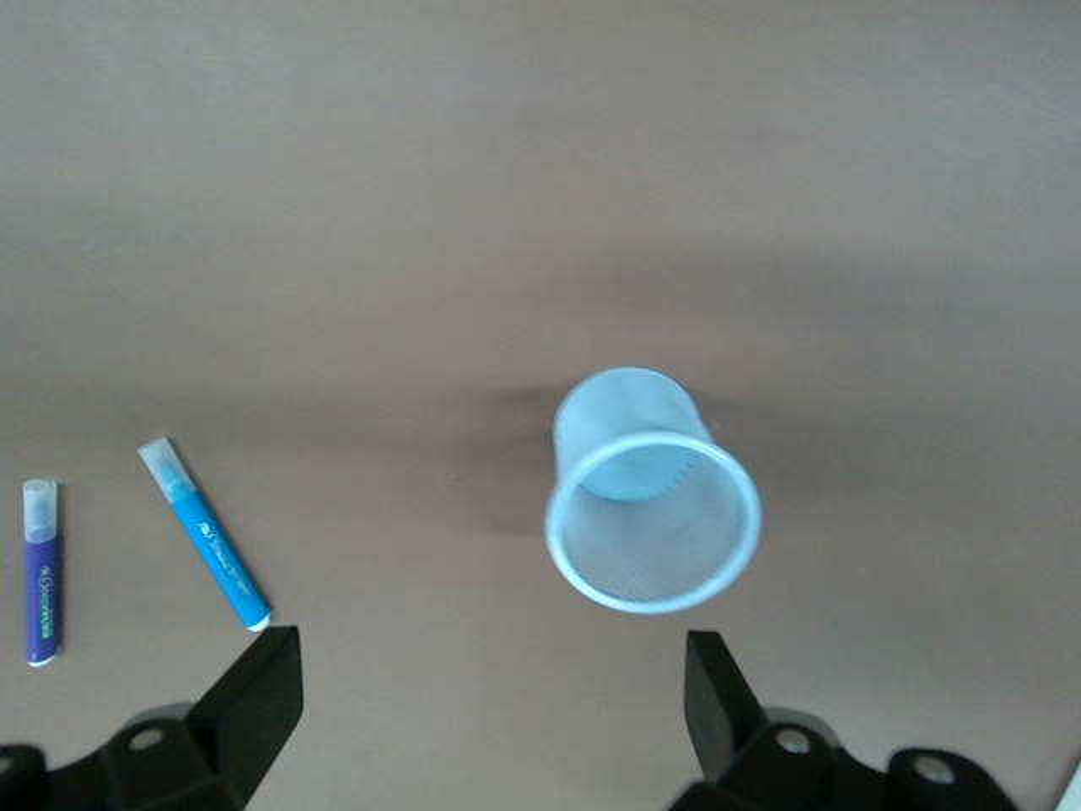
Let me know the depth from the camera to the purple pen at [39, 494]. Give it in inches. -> Maybe 14.6in.
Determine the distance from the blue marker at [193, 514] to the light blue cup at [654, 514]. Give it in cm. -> Roughly 26.4cm.
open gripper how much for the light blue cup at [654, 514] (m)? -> Just about 0.084m.
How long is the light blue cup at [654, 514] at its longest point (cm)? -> About 12.2cm.
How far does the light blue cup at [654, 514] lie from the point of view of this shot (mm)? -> Its depth is about 357mm.
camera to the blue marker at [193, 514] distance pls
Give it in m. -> It's roughly 0.377m from the lens.
